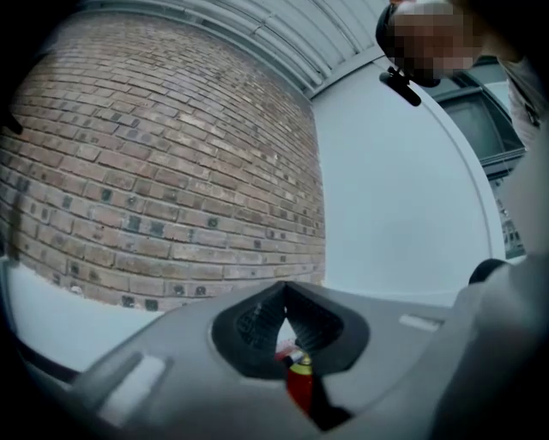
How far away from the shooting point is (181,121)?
0.375m

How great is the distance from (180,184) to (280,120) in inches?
32.08

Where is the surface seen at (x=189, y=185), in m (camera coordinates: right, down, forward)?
(-0.309, -0.114, 0.388)

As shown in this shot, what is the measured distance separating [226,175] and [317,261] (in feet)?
2.368

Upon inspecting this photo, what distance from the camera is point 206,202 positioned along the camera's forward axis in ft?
1.385

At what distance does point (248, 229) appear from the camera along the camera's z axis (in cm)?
51.8

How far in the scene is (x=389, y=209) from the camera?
2.127ft

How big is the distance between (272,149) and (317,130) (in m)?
0.864

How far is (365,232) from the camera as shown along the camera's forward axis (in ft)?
2.383

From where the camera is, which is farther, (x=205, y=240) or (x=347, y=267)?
(x=347, y=267)

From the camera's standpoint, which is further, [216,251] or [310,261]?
[310,261]

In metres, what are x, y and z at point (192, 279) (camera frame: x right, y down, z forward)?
(-0.275, 0.197, 0.346)

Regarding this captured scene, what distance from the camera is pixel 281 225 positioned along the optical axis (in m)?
0.643

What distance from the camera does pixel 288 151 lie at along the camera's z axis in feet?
2.607

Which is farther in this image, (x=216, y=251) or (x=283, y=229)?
(x=283, y=229)

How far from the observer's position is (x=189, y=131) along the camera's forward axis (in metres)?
0.398

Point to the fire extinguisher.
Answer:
(299, 385)

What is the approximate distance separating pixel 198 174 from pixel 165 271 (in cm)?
34.0
